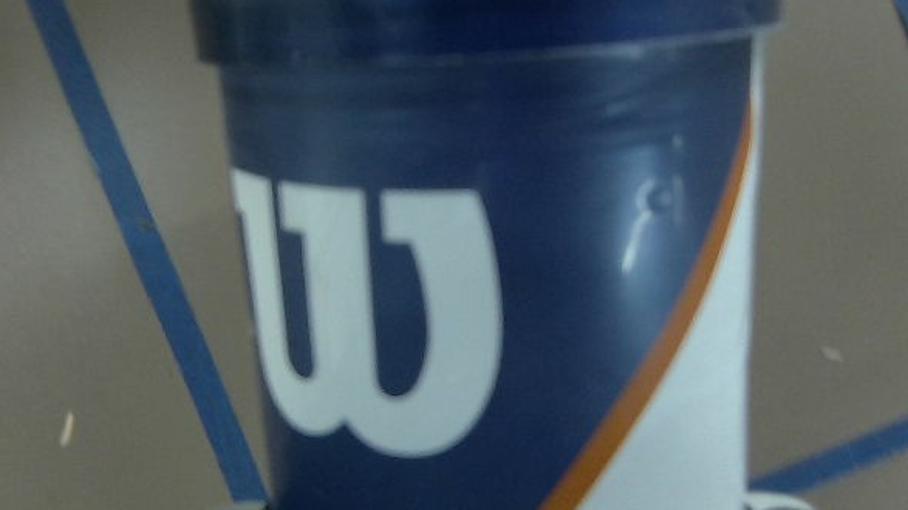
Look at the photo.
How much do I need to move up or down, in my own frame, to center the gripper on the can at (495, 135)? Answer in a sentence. In the eye-in-hand camera, the up/down gap between the gripper's aim and the can at (495, 135) is 72 mm up.
